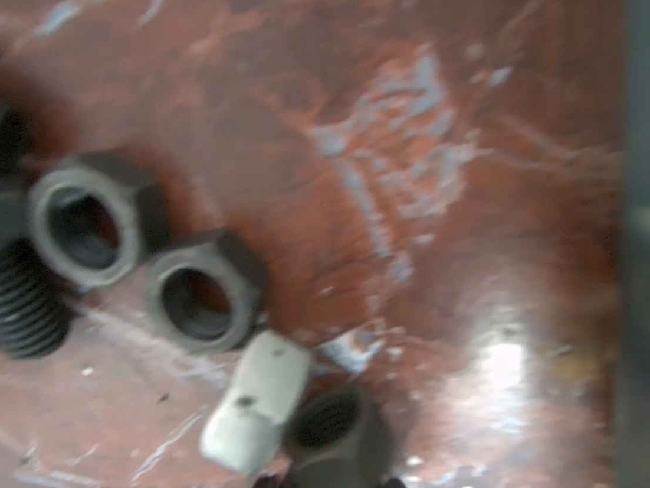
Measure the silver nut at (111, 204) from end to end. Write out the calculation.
True span: about 2.5 cm
Edges: (43, 260), (152, 172)
Span in pixels = sqrt((152 - 43)^2 + (260 - 172)^2) = 140 px
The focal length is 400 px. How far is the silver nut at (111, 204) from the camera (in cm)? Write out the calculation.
Distance from the camera = focal length * true span / span in pixels = 400 * 2.5 / 140 = 7.1 cm
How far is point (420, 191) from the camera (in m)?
0.074
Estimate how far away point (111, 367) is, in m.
0.097
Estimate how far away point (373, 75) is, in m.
0.067
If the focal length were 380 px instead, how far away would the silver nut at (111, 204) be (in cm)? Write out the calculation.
Distance from the camera = focal length * true span / span in pixels = 380 * 2.5 / 140 = 6.8 cm
